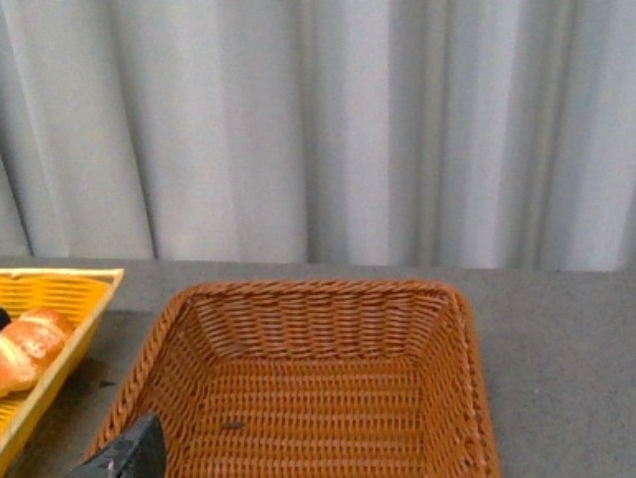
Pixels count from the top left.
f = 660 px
**Question:** What's the camera's distance to the surface at (x=285, y=198)?
**Answer:** 714 mm

**Question:** Camera-to-surface at (x=89, y=463) range?
**Answer:** 85 mm

**Question:** Give the depth of the surface at (x=419, y=399) relative to the camera.
**Answer:** 500 mm

**Question:** What's the range from the camera to the surface at (x=14, y=180)?
**Answer:** 753 mm

**Question:** How far off is the surface at (x=396, y=175) from whoever took this picture?
**Answer:** 684 mm

**Question:** Which has the larger distance to the camera, the surface at (x=318, y=285) or the surface at (x=233, y=229)?
**Answer:** The surface at (x=233, y=229)

